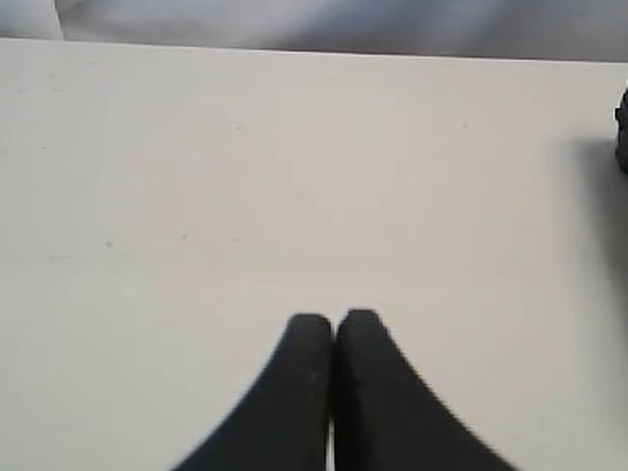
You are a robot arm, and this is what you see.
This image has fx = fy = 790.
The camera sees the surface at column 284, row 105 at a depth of 592 mm.
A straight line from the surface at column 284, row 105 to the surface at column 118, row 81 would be 139 mm long.
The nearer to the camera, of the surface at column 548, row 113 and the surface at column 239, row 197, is the surface at column 239, row 197.
